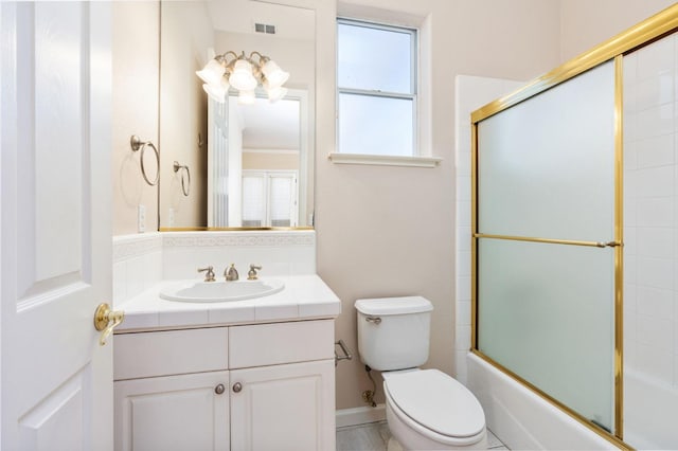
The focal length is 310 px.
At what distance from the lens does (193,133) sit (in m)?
1.60

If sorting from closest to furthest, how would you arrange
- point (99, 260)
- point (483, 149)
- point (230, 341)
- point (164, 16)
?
point (99, 260)
point (230, 341)
point (164, 16)
point (483, 149)

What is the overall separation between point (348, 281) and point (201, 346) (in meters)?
0.87

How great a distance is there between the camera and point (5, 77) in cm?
47

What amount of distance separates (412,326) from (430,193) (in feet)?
2.53

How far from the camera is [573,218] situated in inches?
52.2

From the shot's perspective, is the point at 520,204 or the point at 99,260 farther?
the point at 520,204

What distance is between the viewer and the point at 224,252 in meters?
1.60

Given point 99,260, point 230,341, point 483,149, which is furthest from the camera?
point 483,149

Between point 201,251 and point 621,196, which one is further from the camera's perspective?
point 201,251

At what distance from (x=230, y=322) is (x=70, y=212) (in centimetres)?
58

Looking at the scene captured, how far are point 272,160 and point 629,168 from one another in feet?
5.49

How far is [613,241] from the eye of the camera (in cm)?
117

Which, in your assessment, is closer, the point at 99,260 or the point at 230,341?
the point at 99,260

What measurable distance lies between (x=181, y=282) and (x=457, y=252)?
1.53 m

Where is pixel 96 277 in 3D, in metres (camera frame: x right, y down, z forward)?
(-0.56, 0.12, 0.73)

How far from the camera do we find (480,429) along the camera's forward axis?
1.13 m

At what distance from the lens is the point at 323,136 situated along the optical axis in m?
1.73

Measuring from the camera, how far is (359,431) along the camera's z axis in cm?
170

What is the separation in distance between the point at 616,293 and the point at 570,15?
189 centimetres

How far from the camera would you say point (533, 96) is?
1508mm

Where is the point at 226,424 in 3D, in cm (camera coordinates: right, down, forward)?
(-38, 67, 105)

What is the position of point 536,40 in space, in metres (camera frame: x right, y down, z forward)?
(1.29, -1.21, 2.05)
